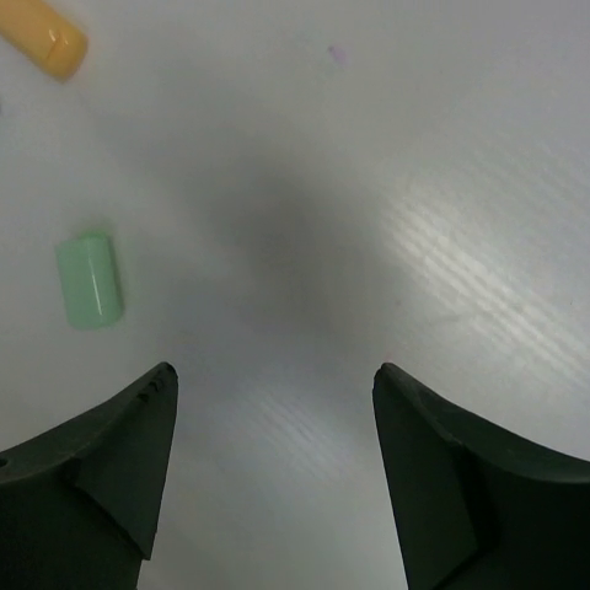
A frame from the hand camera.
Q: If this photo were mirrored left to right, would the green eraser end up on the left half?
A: no
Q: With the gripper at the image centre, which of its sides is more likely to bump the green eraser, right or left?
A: left
